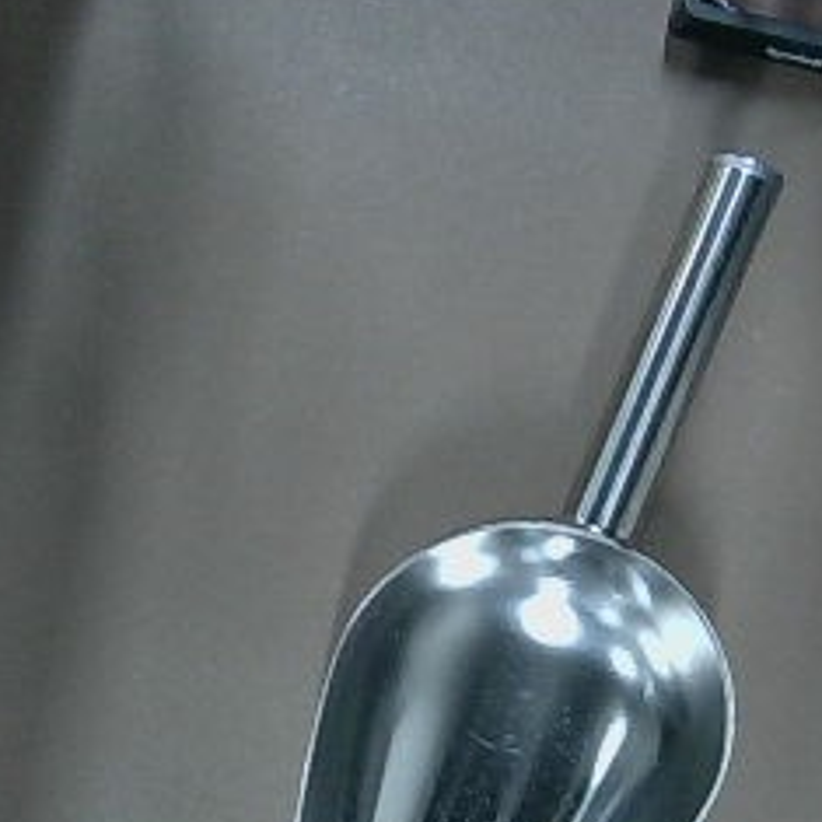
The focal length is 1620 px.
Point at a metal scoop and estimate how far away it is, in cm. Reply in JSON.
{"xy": [522, 715], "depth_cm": 39.6}
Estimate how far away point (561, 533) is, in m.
0.380
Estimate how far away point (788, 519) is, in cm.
42.9
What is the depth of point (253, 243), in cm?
42.4
